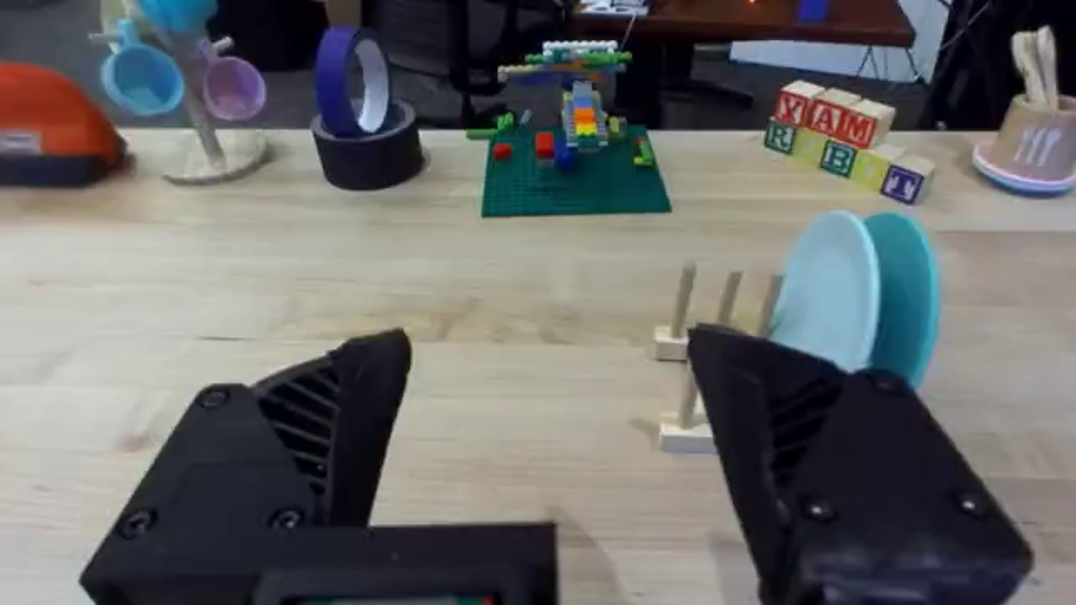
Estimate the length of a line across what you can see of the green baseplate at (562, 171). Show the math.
Physical size ≈ 15.8 cm
Edges: (486, 172), (657, 170)
Apparent size = √((657 - 486)² + (172 - 170)²) = 171 px
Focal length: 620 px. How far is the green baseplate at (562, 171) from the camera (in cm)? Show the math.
Depth = focal length × physical size / apparent size = 620 × 15.8 / 171 = 57.3 cm
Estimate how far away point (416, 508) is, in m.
0.314
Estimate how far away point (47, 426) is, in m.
0.358
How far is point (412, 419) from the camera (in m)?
0.357
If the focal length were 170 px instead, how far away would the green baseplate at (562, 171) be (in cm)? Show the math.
Depth = focal length × physical size / apparent size = 170 × 15.8 / 171 = 15.7 cm
